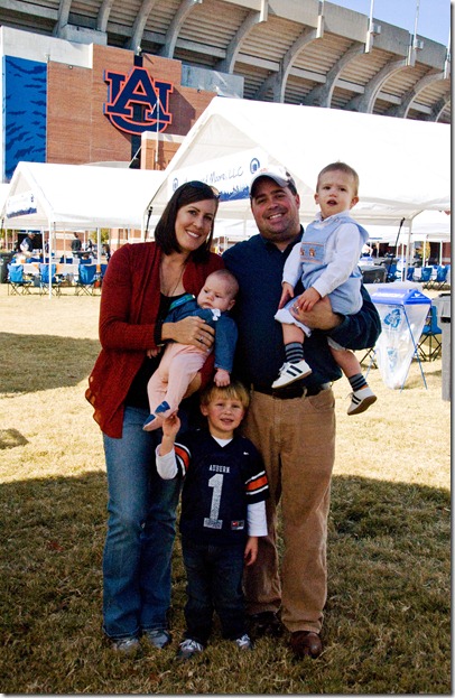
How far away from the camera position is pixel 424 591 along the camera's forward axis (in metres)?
3.72

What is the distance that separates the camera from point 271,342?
2.92 meters

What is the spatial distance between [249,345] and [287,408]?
312 millimetres

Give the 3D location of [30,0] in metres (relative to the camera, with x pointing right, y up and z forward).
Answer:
(-12.60, 22.33, 44.25)

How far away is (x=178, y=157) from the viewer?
11.3 m

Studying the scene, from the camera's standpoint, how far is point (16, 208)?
22406 mm

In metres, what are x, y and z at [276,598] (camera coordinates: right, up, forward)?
(0.23, -1.19, 3.30)

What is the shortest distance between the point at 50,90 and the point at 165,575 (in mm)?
47582

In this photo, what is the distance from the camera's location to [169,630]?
3.28 m

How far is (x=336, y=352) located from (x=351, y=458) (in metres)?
3.15

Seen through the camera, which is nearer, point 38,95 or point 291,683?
point 291,683

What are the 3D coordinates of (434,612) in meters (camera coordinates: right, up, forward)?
(1.06, -1.35, 3.53)

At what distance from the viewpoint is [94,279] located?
935 inches

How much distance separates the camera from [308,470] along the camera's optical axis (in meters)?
2.95

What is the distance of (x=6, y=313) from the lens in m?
16.7

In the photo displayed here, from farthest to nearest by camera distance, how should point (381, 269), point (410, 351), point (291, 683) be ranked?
point (381, 269) > point (410, 351) > point (291, 683)

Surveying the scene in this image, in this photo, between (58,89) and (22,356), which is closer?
(22,356)

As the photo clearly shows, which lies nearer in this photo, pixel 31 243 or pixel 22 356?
pixel 22 356

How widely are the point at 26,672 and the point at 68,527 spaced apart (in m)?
1.58

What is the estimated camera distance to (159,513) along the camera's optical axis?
3.06 metres

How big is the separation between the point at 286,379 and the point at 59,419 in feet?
15.6

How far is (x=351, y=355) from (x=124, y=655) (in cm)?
165

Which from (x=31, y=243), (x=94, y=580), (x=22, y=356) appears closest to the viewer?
(x=94, y=580)
